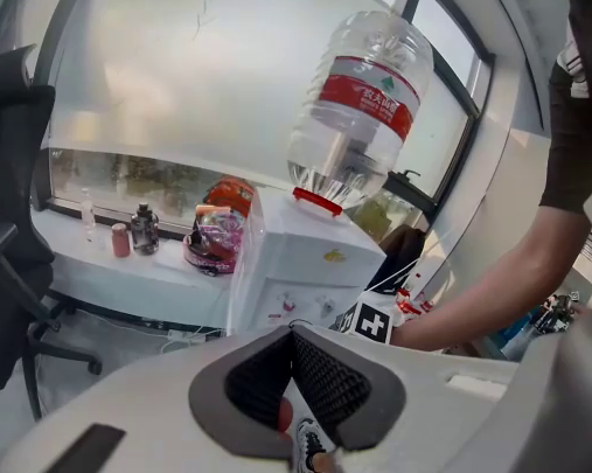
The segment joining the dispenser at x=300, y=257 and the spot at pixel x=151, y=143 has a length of 0.881m.
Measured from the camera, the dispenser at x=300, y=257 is 0.321m away.
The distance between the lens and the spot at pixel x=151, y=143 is 0.623m.
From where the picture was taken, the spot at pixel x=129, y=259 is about 0.581m away.
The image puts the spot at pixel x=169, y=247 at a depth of 0.742m.
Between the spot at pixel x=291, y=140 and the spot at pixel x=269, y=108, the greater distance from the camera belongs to the spot at pixel x=269, y=108.
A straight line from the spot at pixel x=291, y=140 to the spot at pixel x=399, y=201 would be 1.160m long.
